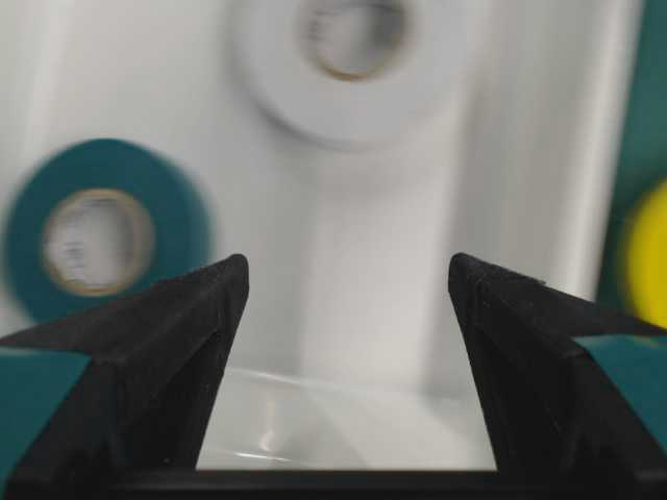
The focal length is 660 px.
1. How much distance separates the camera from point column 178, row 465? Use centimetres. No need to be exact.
12
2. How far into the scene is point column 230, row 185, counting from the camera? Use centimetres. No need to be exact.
24
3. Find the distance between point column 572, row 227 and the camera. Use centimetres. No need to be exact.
18
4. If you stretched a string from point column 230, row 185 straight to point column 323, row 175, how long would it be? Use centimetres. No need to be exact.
3
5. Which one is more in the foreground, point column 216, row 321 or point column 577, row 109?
point column 216, row 321
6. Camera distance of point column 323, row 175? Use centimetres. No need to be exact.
23
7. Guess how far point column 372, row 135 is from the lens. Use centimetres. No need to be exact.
22
